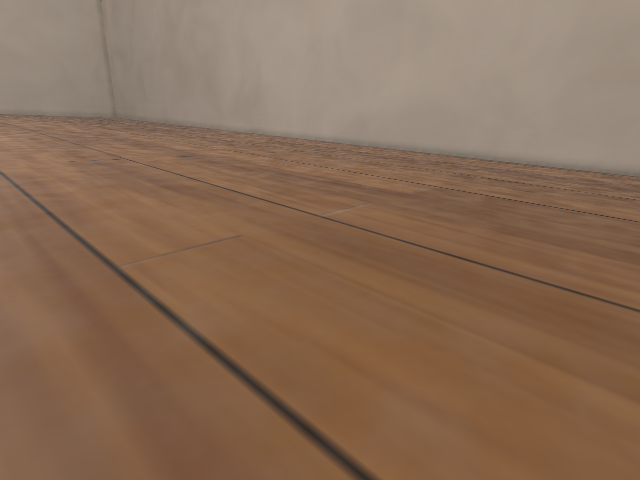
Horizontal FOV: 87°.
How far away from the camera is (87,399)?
5.75 inches

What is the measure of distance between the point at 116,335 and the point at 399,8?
165.0 cm

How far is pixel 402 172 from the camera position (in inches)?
33.98

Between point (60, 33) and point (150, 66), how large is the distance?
1.047 metres

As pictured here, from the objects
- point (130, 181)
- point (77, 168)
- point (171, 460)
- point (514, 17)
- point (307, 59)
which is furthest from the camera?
point (307, 59)

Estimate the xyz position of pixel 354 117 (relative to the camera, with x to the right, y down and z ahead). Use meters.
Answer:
(0.170, -0.603, 1.670)

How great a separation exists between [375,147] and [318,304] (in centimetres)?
150.6

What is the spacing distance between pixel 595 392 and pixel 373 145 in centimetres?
156.5

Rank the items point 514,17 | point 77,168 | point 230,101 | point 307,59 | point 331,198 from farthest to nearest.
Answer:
point 230,101
point 307,59
point 514,17
point 77,168
point 331,198

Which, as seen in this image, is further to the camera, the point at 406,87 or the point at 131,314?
the point at 406,87

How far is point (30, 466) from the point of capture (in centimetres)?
11.8

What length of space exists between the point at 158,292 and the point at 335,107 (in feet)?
5.478

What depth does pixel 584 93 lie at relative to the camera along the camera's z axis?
42.65 inches

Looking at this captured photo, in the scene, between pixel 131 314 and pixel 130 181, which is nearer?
pixel 131 314

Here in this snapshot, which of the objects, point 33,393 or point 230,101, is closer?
point 33,393

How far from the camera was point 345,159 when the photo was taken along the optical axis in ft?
3.519

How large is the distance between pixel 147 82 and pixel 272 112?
1.694 m

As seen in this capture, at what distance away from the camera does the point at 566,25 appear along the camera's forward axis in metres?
1.076

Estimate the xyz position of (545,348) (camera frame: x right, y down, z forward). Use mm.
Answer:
(131, 63, 198)

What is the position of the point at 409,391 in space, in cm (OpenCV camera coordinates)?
(4.2, 7.2, 16.0)

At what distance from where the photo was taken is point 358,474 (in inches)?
4.78

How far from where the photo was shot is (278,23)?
186.1cm

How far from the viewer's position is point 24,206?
16.07 inches
